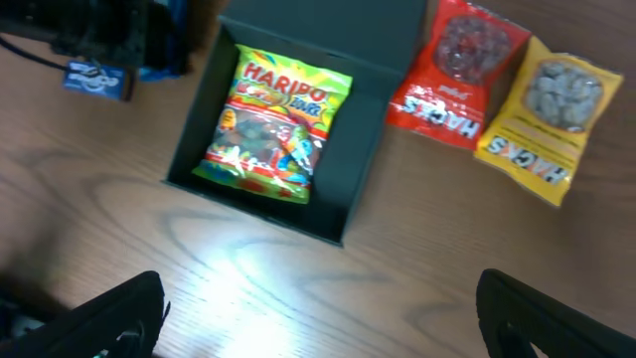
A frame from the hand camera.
In gripper terms, how much left/right and up/down until the tool tip points at the red packet near x=440, y=97?
Answer:
right 142 millimetres / up 1 millimetre
gripper pushed 100 millimetres where it points... still short of the red packet near x=440, y=97?
Answer:
yes
